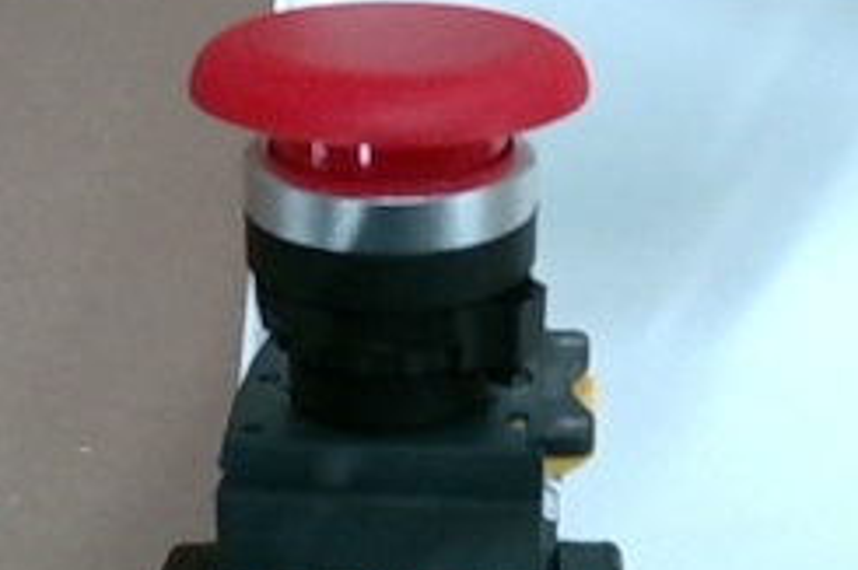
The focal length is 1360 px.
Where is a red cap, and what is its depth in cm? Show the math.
Pixel: (369, 99)
Edge pixels: (194, 99), (583, 99)
Size in pixels = 583 - 194 = 389 px
Real size ≈ 3.8 cm
Depth = focal length · real size / size in pixels = 1360 · 3.8 / 389 = 13.3 cm
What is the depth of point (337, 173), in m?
0.131
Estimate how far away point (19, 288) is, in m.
0.355
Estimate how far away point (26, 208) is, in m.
0.350
